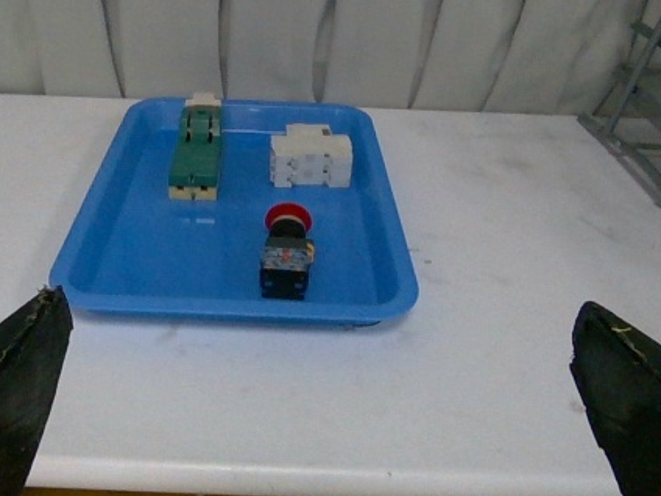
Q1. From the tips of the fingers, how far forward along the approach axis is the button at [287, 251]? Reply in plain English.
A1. Along where the gripper points, the separation between its tips and the button at [287, 251] is 291 mm.

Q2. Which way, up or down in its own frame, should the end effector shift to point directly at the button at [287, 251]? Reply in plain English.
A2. In the gripper's own frame, the vertical direction toward the button at [287, 251] is down.

